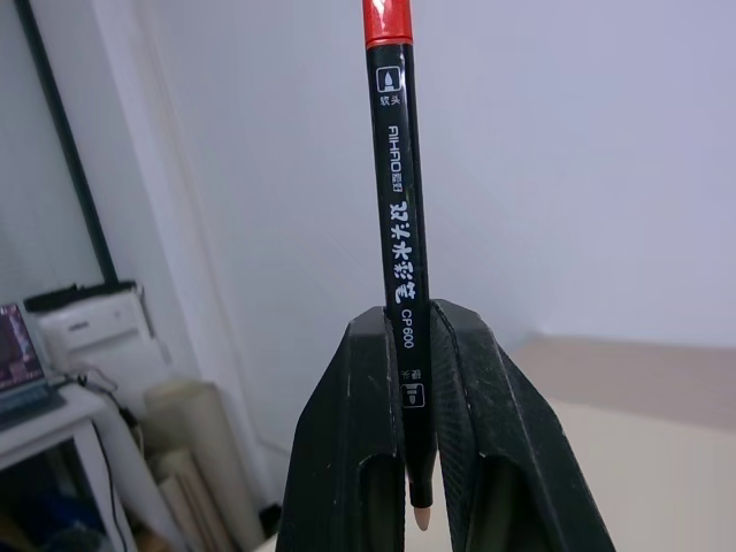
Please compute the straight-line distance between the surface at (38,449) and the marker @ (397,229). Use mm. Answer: 1013 millimeters
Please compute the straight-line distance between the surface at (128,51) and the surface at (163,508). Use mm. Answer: 1087 millimeters
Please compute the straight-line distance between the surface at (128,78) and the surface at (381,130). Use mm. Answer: 1218 millimeters
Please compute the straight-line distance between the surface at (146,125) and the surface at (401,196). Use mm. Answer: 1200 millimeters
